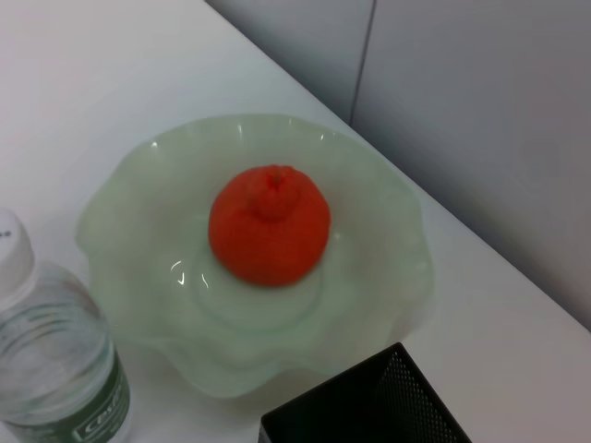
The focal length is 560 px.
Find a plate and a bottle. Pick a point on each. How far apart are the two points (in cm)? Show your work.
Plate: at (379, 232), depth ~ 42.1 cm
Bottle: at (56, 369), depth ~ 23.1 cm
Gap across the image ~ 16.8 cm
Depth gap = 42.1 - 23.1 = 19.0 cm
Distance = sqrt(gap across the image**2 + depth gap**2) = sqrt(16.8**2 + 19.0**2) = 25.4 cm
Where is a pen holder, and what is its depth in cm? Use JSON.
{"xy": [369, 411], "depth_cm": 24.3}
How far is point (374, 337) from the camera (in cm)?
36.5
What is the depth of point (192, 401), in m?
0.334
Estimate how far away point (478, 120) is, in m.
0.428
